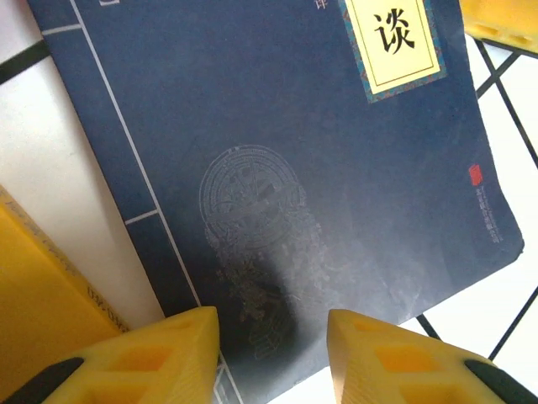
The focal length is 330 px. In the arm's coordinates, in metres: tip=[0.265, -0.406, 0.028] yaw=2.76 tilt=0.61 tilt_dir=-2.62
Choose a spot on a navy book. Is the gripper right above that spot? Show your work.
Navy book: at (277, 167)
Going straight down, the gripper lands at: (263, 317)
Error right in the picture ≈ 0.005 m
Error up in the picture ≈ 0.045 m
Picture right, in the arm's axes = (cos(yaw), sin(yaw)) = (cos(2.76), sin(2.76)) = (-0.928, 0.372)
Picture up, in the arm's axes = (-sin(yaw), cos(yaw)) = (-0.372, -0.928)
Move = error right * picture right + error up * picture up = 0.005 * (-0.928, 0.372) + 0.045 * (-0.372, -0.928) = (-0.021, -0.040) m
Target = tip + move = (0.265, -0.406) + (-0.021, -0.040) = (0.244, -0.446) m
Distance to move = sqrt((-0.021)^2 + (-0.040)^2) = 0.045 m
Lined up (within 0.02 m)? 0.045 >= 0.02, so no
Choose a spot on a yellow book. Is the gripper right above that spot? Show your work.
Yellow book: at (42, 286)
Going straight down, the gripper lands at: (263, 317)
Error right in the picture ≈ -0.056 m
Error up in the picture ≈ 0.014 m
Picture right, in the arm's axes = (cos(yaw), sin(yaw)) = (cos(2.76), sin(2.76)) = (-0.928, 0.372)
Picture up, in the arm's axes = (-sin(yaw), cos(yaw)) = (-0.372, -0.928)
Move = error right * picture right + error up * picture up = -0.056 * (-0.928, 0.372) + 0.014 * (-0.372, -0.928) = (0.047, -0.034) m
Target = tip + move = (0.265, -0.406) + (0.047, -0.034) = (0.312, -0.440) m
Distance to move = sqrt(0.047^2 + (-0.034)^2) = 0.058 m
Lined up (within 0.02 m)? 0.058 >= 0.02, so no
